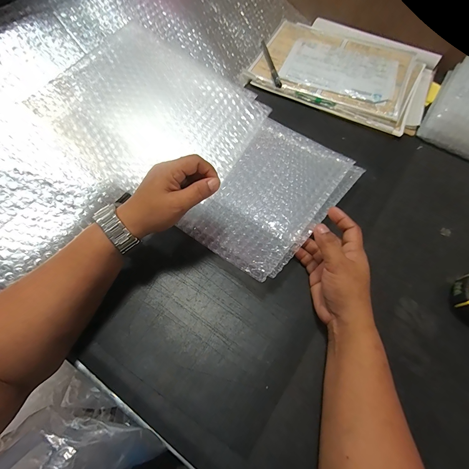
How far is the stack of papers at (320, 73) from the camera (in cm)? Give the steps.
Opposite edges: (251, 63), (422, 116)
True size ≈ 36.5 cm
Size in pixels = sqrt((422 - 251)^2 + (116 - 63)^2) = 179 px
Focal length ≈ 270 px
Distance = focal length * true size / size in pixels = 270 * 36.5 / 179 = 55.1 cm
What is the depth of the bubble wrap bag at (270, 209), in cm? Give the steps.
Opposite edges: (316, 142), (220, 256)
True size ≈ 20.6 cm
Size in pixels = sqrt((316 - 220)^2 + (256 - 142)^2) = 149 px
Distance = focal length * true size / size in pixels = 270 * 20.6 / 149 = 37.3 cm
